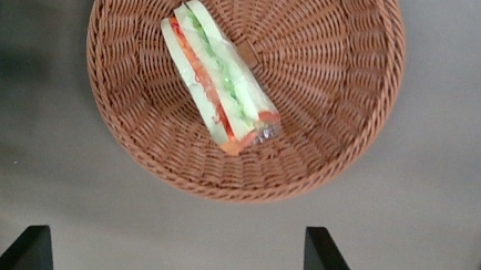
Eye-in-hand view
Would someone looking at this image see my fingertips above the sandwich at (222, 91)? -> No.
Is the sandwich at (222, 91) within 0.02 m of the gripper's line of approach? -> No.
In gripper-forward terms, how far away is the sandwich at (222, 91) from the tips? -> About 7.9 in along the axis.
